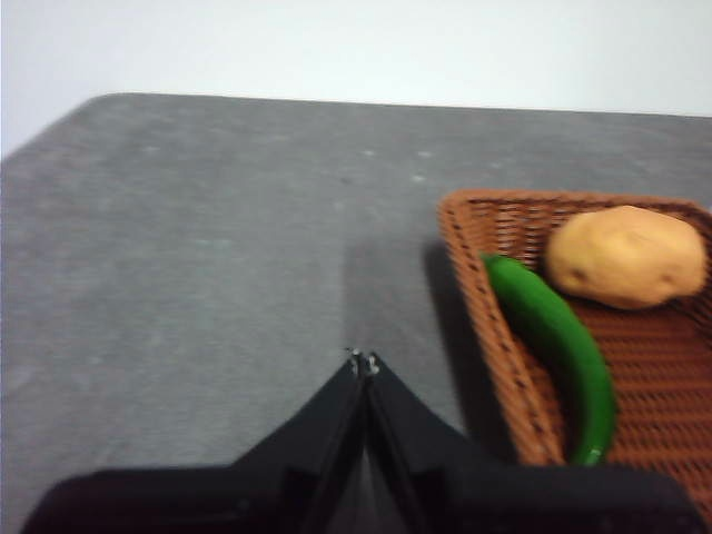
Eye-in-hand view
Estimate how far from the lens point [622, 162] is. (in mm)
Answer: 602 millimeters
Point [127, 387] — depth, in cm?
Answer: 27.0 centimeters
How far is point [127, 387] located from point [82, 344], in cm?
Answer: 4.9 centimeters
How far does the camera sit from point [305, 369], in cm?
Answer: 29.0 centimeters
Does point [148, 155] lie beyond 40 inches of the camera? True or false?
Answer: false
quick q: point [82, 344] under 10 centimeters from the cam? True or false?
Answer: false
